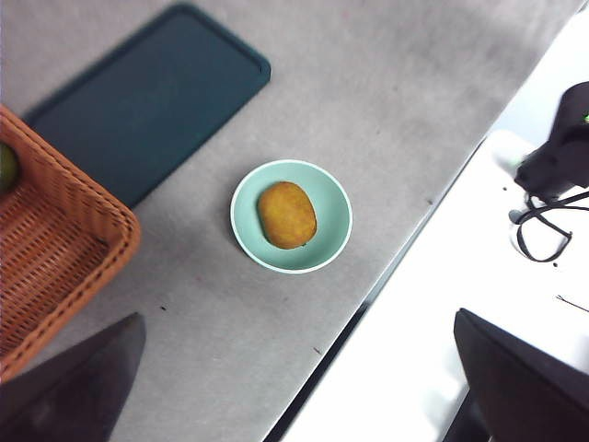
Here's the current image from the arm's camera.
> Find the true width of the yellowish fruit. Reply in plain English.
I'd put it at 5.8 centimetres.
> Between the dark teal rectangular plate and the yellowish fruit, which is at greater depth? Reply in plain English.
the dark teal rectangular plate
